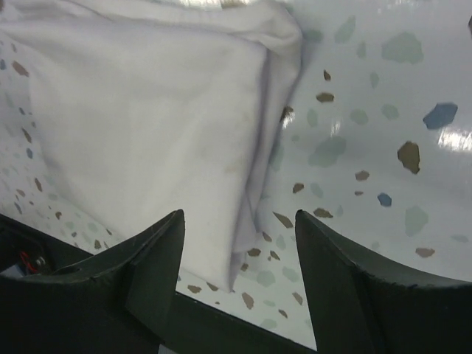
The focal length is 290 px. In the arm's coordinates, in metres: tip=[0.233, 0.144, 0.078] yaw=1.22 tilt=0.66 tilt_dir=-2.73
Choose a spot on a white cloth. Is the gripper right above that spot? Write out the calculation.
White cloth: pixel (159, 99)
Spot straight below the gripper: (285, 172)
Gap right in the image ≈ -0.091 m
Gap up in the image ≈ 0.047 m
Image right, in the arm's axes = (cos(yaw), sin(yaw)) = (cos(1.22), sin(1.22)) = (0.344, 0.939)
Image up, in the arm's axes = (-sin(yaw), cos(yaw)) = (-0.939, 0.344)
Move = gap right · image right + gap up · image up = -0.091 · (0.344, 0.939) + 0.047 · (-0.939, 0.344) = (-0.075, -0.069) m
Goal = tip + move = (0.233, 0.144) + (-0.075, -0.069) = (0.158, 0.075) m
Length of the move = √((-0.075)² + (-0.069)²) = 0.102 m
Lined up (within 0.02 m)? 0.102 ≥ 0.02, so no
